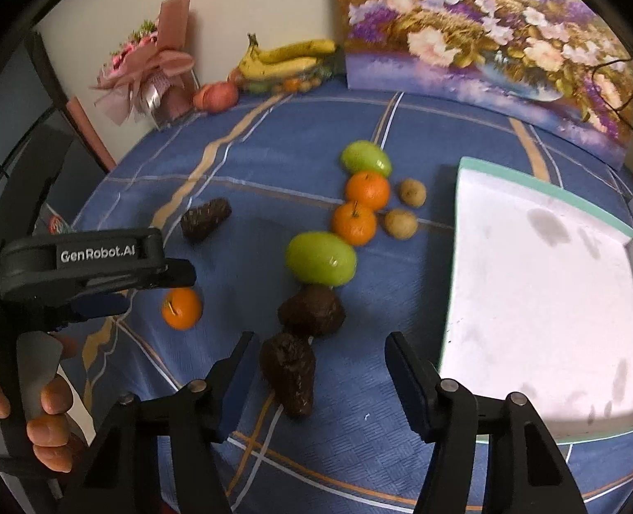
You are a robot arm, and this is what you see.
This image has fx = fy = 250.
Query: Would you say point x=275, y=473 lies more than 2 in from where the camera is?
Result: yes
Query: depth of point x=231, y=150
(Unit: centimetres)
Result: 32 cm
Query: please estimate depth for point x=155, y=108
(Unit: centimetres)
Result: 38 cm
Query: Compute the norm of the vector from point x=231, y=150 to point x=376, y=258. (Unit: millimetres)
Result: 262 mm
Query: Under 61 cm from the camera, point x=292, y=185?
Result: yes
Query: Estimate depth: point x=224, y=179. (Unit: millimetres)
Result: 291 mm
